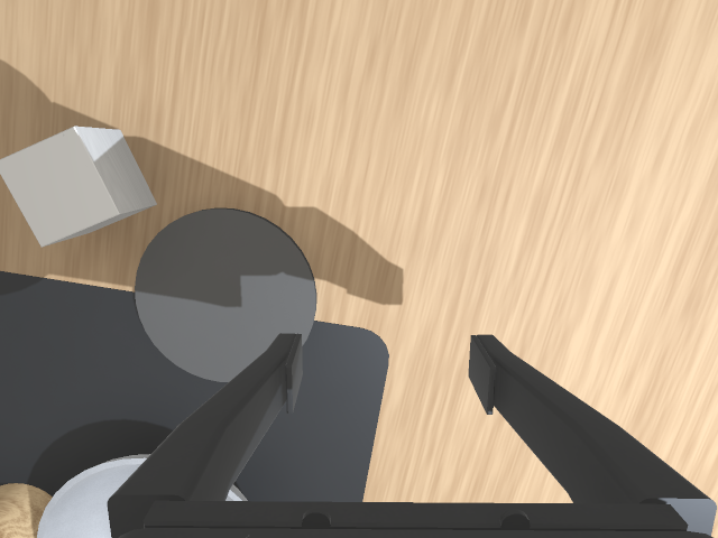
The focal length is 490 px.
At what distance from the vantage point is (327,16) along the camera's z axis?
20.3 cm

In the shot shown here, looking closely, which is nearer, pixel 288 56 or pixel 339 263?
pixel 288 56

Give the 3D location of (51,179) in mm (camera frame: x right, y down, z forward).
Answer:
(-117, -34, 186)

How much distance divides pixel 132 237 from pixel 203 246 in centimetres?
3.5

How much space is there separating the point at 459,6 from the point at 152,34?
129mm

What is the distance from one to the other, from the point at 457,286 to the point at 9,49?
0.725ft

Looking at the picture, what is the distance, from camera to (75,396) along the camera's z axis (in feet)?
0.81

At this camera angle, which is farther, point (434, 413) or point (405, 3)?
point (434, 413)

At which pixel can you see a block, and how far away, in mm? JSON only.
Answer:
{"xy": [75, 183], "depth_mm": 186}

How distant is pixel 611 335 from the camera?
0.768 ft

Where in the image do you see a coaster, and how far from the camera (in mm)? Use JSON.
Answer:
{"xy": [222, 290], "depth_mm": 227}

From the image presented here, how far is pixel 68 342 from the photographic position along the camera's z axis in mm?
239

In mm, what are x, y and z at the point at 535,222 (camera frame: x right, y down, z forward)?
(80, -21, 222)

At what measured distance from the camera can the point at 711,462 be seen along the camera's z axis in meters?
0.25

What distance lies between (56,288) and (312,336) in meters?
0.12

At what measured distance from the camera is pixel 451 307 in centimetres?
23.2

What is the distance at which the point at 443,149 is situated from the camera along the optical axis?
0.21 m

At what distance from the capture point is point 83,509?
24.6 cm
